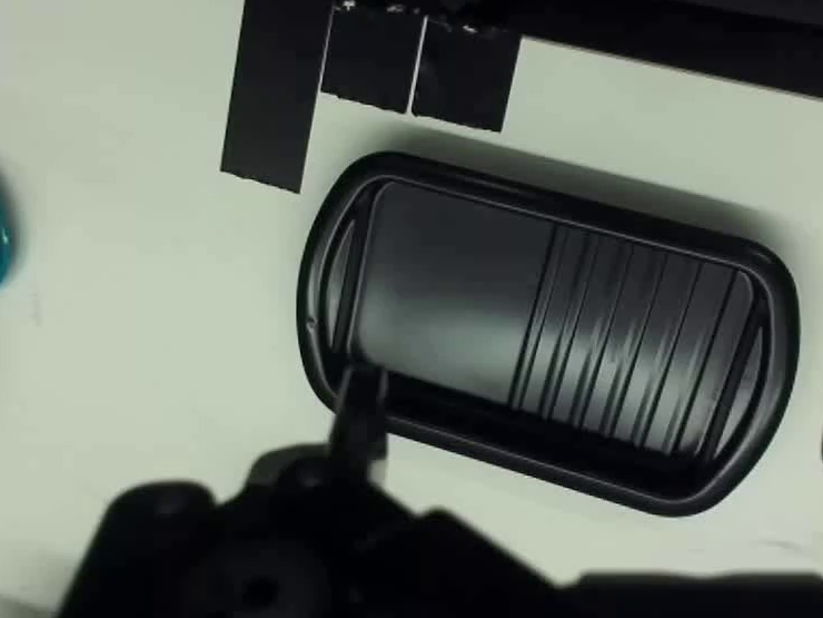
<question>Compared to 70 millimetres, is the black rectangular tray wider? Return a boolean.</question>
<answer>True</answer>
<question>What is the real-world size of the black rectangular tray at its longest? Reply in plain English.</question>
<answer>My estimate is 257 millimetres.</answer>
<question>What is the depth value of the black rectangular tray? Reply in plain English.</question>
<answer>Approximately 438 millimetres.</answer>
